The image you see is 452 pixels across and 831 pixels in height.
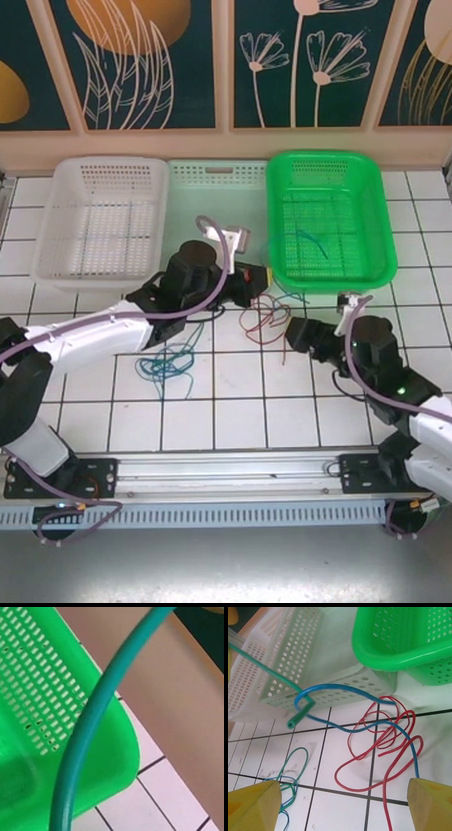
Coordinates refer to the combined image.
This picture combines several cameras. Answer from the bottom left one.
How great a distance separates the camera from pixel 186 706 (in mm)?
640

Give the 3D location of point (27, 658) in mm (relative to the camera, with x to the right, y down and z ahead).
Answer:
(-78, -55, 400)

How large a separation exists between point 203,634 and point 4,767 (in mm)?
360

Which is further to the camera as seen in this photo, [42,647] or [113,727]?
[42,647]

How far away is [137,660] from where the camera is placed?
66.4cm

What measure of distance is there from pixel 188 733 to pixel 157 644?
0.445 feet

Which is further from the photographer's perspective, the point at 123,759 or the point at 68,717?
the point at 68,717

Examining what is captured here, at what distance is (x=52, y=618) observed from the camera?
0.393 meters

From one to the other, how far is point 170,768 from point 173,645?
174 mm

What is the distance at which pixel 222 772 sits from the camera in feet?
2.063

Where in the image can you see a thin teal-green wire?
(70, 781)

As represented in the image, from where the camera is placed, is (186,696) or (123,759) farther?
(186,696)

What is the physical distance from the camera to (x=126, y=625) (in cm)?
66.4

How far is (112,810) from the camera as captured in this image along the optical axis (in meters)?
0.449

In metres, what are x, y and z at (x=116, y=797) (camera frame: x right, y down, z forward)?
(0.005, 0.086, 0.469)

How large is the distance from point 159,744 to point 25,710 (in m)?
0.292

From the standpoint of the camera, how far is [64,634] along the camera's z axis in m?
0.389

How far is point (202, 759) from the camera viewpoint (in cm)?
63.9
